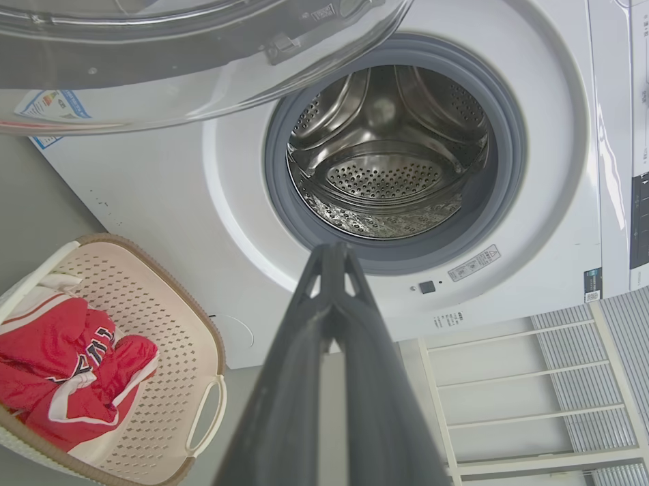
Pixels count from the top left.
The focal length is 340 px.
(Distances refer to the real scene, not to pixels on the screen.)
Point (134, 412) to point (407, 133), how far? roughly 75.5 centimetres
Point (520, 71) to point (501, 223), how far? roughly 20.1 centimetres
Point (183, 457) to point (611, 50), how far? roughly 69.6 centimetres
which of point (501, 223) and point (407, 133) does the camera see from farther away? Point (407, 133) is deeper.
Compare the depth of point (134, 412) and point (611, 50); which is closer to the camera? Going with point (611, 50).
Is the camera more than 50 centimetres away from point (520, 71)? No.
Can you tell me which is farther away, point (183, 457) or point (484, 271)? Point (484, 271) is deeper.
